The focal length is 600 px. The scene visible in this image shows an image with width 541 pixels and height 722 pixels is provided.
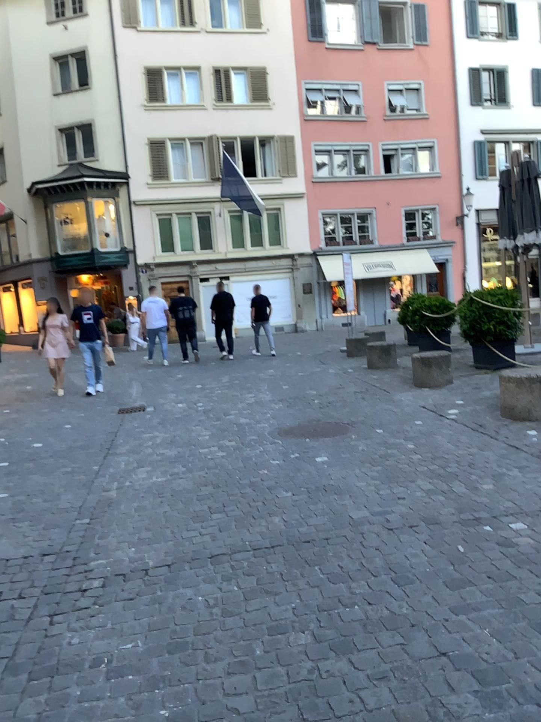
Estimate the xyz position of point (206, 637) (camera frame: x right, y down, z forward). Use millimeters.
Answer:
(-245, 1096, 2326)

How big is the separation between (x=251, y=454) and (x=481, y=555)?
8.09ft

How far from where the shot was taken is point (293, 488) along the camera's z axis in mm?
4016

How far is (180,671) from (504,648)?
3.71ft

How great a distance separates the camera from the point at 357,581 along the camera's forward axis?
2.64 m

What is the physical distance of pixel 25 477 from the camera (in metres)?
4.89

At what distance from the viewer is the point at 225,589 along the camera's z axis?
106 inches

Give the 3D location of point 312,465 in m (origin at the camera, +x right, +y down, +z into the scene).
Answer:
(0.32, 0.84, 4.49)

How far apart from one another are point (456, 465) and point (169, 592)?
2.29 metres

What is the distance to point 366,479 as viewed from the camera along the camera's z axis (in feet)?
13.3

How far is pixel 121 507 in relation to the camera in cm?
398

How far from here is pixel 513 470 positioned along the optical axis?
13.0 feet

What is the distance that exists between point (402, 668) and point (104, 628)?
1.22 m

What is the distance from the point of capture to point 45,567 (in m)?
3.16

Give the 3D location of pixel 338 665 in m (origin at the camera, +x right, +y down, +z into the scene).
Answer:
(0.24, 1.07, 2.06)

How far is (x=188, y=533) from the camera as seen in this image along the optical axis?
3.41 metres
